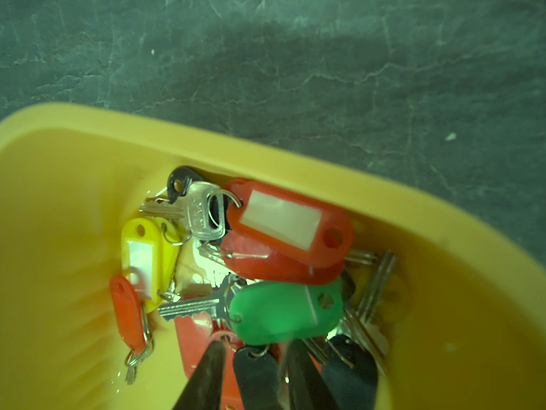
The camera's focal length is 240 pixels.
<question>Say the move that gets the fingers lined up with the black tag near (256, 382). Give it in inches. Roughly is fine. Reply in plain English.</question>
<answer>Go 0 inches to the left and 1 inch down.</answer>
